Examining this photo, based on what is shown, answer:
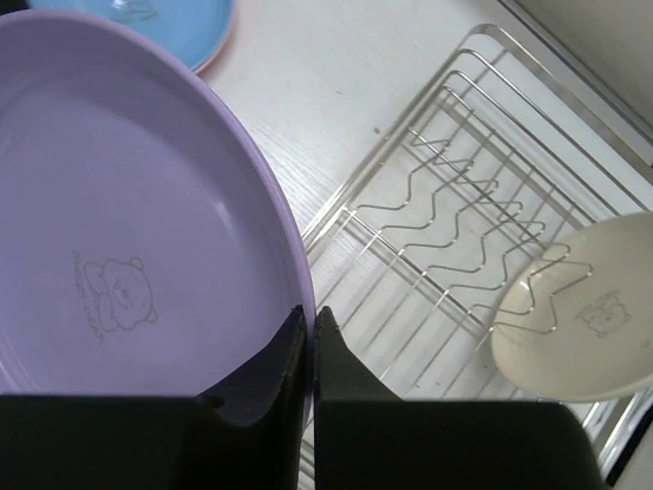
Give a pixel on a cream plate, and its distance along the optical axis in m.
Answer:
(598,312), 0.395 m

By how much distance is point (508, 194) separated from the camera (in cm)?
49.9

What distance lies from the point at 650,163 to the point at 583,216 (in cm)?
11.8

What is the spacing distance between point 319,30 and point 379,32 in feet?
0.213

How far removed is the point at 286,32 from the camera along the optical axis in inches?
18.99

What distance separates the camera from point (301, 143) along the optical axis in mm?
471

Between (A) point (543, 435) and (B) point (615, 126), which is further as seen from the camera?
(B) point (615, 126)

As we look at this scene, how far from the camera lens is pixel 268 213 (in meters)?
0.161

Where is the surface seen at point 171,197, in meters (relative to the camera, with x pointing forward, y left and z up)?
(0.180, 0.060, 0.018)

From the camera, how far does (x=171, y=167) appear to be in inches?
6.99

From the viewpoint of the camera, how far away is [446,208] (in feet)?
1.597

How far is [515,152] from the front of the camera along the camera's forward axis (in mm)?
503

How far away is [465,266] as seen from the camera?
19.00 inches

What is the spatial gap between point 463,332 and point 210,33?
38.9 cm

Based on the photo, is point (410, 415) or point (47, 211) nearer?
point (410, 415)

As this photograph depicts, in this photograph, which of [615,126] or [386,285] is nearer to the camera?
[386,285]

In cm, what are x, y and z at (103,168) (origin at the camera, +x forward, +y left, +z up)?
(18.4, 8.8, 3.0)
